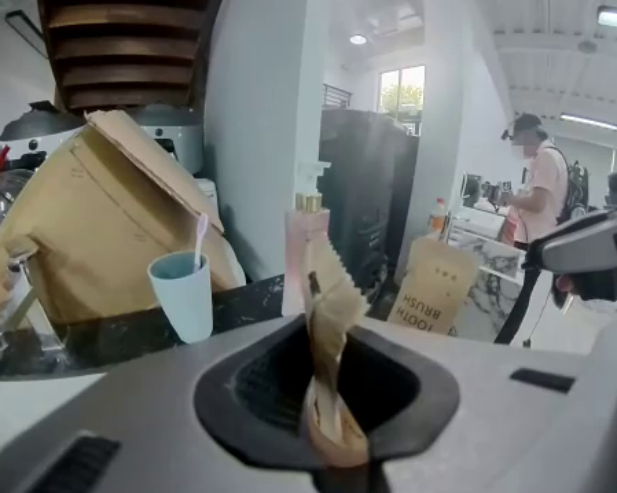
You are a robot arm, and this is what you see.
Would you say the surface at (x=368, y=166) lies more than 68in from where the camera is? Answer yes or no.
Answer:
no
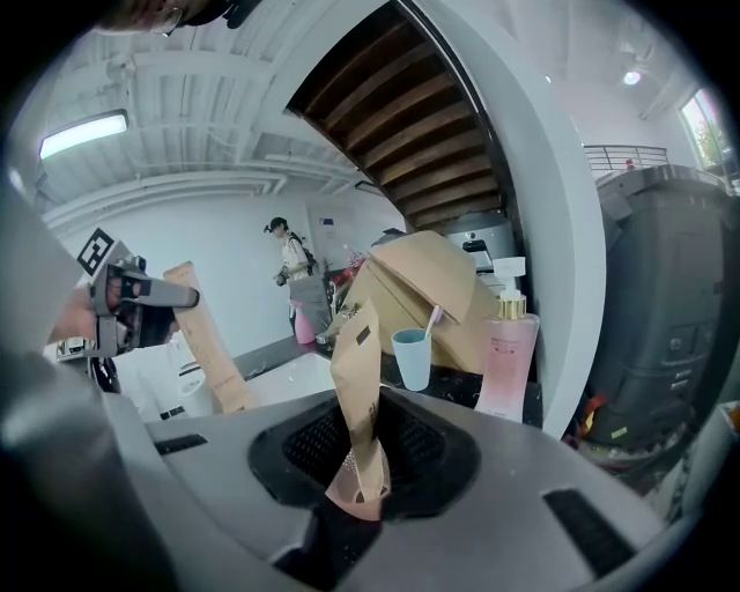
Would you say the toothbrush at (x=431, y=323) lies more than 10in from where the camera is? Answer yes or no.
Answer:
yes
